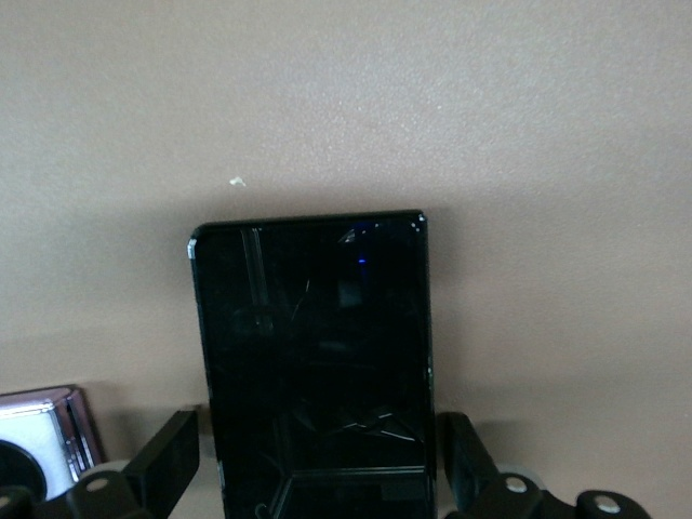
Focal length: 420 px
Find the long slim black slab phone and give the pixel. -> column 317, row 346
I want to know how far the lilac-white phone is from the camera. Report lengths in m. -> about 0.134m
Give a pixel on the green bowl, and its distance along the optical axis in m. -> can't see any green bowl
